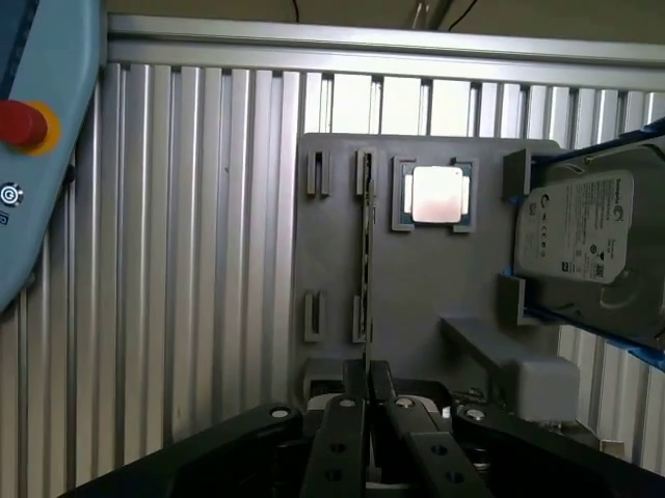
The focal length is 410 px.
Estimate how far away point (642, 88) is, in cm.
32.8
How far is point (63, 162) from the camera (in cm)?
28.7
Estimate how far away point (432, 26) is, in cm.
68.8
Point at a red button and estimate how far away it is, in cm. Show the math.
Position in the image: (24, 127)
Opposite edges: (23, 103), (23, 146)
Span in pixels = 146 − 103 = 43 px
Physical span ≈ 2.8 cm
Depth = focal length × physical span / span in pixels = 410 × 2.8 / 43 = 26.7 cm
